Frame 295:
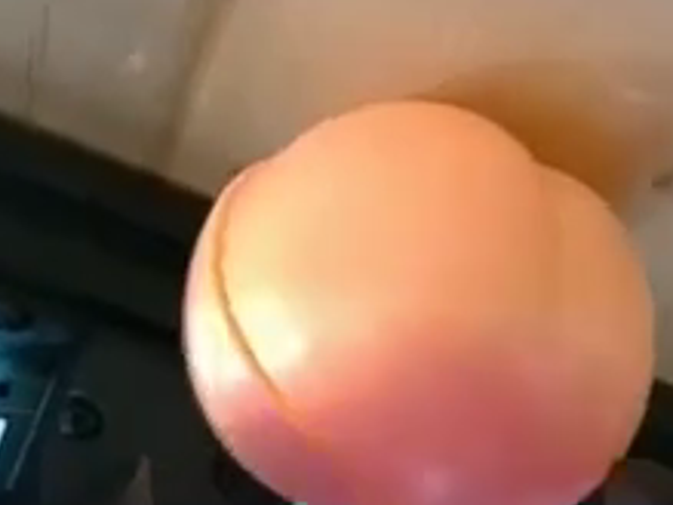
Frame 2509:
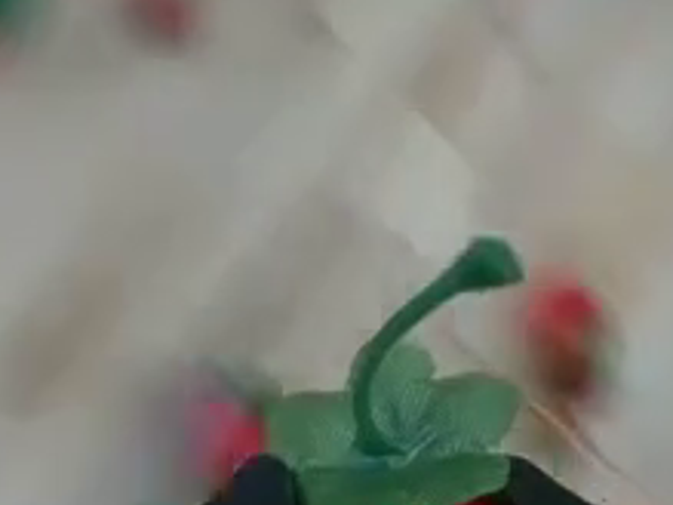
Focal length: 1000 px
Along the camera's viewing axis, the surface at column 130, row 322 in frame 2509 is 33.8 centimetres out.
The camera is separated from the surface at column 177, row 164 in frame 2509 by 36.7 centimetres.
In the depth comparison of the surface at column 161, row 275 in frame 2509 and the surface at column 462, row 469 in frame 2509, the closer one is the surface at column 462, row 469 in frame 2509.
